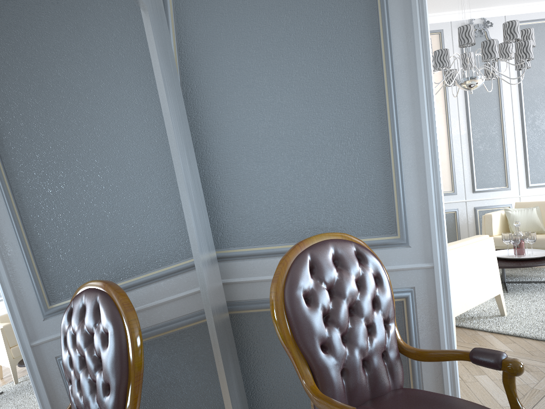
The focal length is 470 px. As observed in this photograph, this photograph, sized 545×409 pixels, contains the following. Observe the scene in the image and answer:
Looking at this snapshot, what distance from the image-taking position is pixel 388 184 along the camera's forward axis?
1.72 meters

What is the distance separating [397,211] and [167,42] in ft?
3.28

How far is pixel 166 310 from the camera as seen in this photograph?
107cm

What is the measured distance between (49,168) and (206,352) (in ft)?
2.69

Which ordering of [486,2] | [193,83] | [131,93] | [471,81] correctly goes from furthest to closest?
1. [486,2]
2. [471,81]
3. [193,83]
4. [131,93]

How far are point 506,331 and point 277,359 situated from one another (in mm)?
1769

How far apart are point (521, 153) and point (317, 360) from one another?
479 cm

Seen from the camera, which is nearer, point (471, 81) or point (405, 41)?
point (405, 41)

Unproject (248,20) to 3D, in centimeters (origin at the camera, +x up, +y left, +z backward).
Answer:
(64, 9, -173)

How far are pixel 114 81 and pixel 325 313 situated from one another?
2.84ft

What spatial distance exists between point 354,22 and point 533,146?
4363 millimetres

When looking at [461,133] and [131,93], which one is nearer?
[131,93]

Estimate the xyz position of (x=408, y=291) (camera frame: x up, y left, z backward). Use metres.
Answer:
(-0.34, -0.49, -1.72)

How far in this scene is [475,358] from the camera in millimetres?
1381

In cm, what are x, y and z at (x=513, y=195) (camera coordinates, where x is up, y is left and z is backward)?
(1, -268, -524)

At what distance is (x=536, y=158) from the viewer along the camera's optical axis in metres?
5.22

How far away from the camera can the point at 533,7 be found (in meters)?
5.18

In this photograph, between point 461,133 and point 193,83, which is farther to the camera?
point 461,133

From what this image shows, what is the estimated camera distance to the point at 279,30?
1726mm

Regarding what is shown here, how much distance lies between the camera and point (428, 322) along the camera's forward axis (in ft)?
5.64

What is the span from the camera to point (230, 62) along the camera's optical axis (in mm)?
1737

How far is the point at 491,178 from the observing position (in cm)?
526

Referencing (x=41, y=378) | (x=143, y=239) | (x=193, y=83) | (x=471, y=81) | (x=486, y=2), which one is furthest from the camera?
(x=486, y=2)
